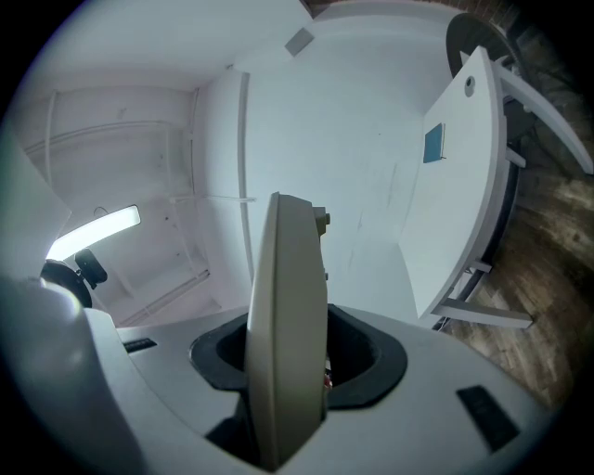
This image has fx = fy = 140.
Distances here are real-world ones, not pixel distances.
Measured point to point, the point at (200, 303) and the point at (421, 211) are 12.8 ft apart.
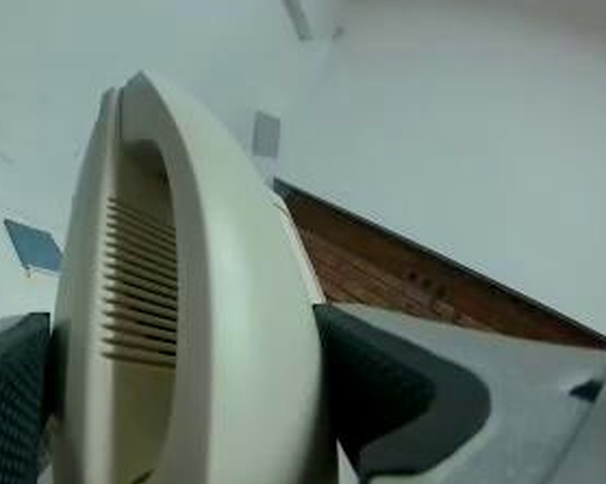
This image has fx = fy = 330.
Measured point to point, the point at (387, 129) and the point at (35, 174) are 4.9 ft apart.
